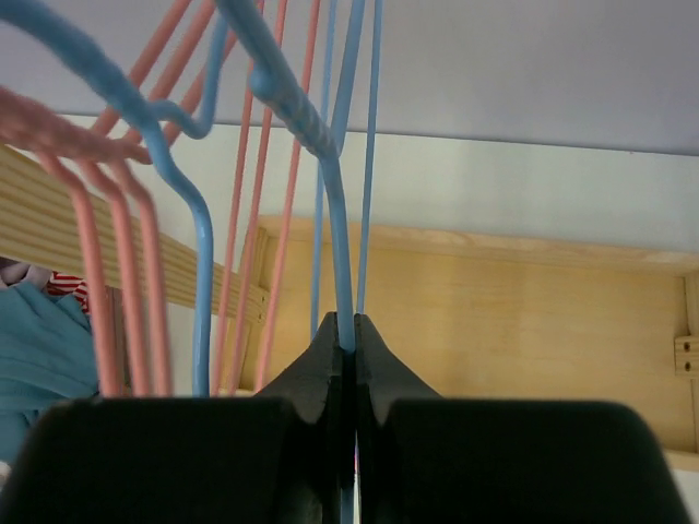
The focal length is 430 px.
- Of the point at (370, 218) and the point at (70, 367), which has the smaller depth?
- The point at (70, 367).
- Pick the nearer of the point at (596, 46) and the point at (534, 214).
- The point at (596, 46).
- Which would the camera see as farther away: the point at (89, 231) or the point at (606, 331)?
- The point at (606, 331).
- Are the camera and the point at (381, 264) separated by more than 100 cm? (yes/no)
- No.
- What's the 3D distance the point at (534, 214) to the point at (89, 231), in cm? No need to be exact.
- 52 cm.
